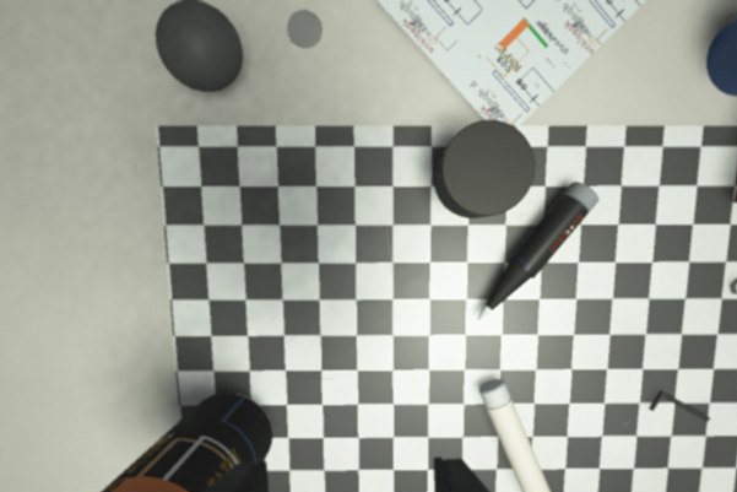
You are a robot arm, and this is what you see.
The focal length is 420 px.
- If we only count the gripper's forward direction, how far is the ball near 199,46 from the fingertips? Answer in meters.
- 0.119 meters
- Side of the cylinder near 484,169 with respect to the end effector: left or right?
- right
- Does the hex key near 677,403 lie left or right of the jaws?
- right
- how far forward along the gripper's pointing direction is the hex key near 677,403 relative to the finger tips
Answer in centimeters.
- 15.0 centimeters
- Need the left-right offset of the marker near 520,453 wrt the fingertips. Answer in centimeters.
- right 8.8 centimeters
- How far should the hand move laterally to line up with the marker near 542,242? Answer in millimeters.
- right 94 millimeters
